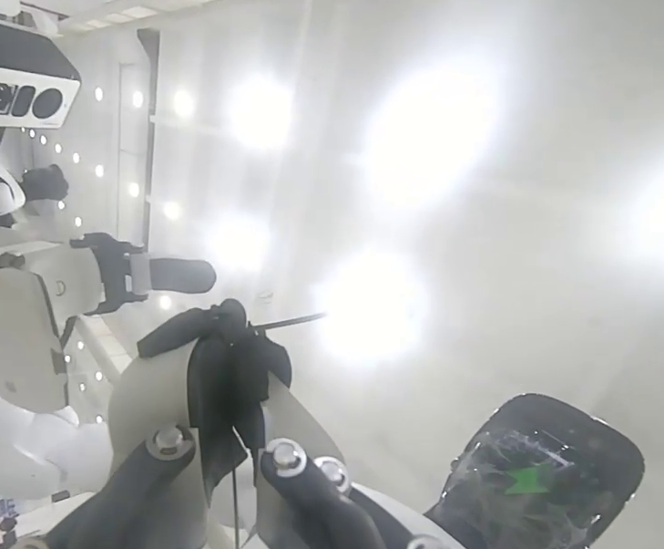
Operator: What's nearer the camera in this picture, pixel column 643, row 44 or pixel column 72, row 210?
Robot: Pixel column 643, row 44.
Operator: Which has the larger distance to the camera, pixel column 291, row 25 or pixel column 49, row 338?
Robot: Pixel column 291, row 25.
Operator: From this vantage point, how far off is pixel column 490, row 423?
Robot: Around 0.57 m.
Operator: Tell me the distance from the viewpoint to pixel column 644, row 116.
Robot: Around 3.79 m.
